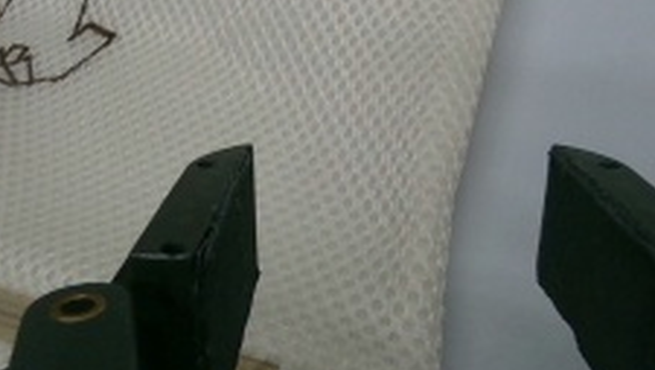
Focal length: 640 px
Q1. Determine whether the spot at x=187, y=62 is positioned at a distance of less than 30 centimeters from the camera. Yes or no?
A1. yes

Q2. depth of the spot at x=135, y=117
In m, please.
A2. Roughly 0.178 meters from the viewpoint.

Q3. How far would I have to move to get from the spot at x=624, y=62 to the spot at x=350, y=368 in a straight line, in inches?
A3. They're about 4.1 inches apart.

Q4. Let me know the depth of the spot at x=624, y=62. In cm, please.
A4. Roughly 16.0 centimeters from the viewpoint.

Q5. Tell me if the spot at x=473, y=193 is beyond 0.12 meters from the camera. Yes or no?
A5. yes

